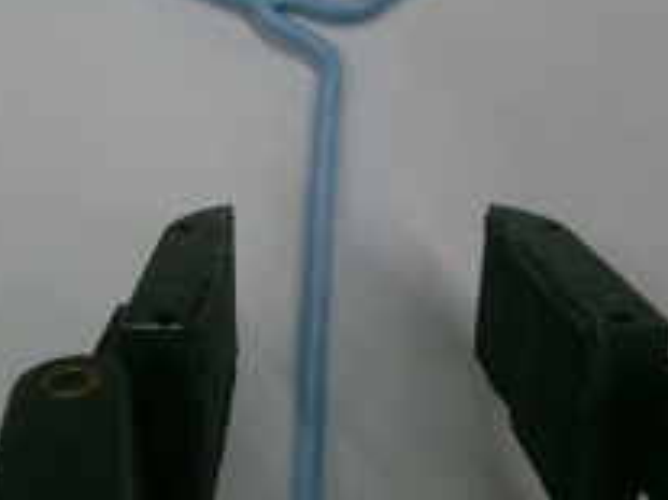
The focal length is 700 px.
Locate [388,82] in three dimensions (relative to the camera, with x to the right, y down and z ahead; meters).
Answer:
(0.011, -0.033, 0.137)

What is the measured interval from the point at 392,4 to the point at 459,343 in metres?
0.070

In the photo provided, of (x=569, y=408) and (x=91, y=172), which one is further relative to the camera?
(x=91, y=172)

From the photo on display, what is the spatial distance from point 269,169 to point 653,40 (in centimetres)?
8.0

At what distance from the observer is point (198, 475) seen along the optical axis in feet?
0.242

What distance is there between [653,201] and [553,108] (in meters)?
0.025

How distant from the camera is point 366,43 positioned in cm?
13.9

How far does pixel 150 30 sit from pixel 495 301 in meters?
0.091

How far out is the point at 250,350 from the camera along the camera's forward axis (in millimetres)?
120

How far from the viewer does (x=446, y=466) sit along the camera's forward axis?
0.115 metres

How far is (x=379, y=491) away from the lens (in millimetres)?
113

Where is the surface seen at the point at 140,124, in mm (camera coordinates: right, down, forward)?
(-38, -24, 134)

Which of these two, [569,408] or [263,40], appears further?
[263,40]

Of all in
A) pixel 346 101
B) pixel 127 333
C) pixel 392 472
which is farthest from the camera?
pixel 346 101

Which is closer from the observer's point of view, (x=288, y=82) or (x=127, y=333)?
(x=127, y=333)

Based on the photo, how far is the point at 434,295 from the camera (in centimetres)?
12.3

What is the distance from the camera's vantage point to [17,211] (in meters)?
0.128

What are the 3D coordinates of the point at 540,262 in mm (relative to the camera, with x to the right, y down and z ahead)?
(24, 1, 83)

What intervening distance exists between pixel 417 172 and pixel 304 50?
0.034 metres

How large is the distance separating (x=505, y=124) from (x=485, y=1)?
0.028 m

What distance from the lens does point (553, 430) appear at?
80mm

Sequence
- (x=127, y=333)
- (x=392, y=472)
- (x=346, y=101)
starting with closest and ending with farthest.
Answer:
(x=127, y=333), (x=392, y=472), (x=346, y=101)

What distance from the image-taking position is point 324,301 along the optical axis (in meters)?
0.122
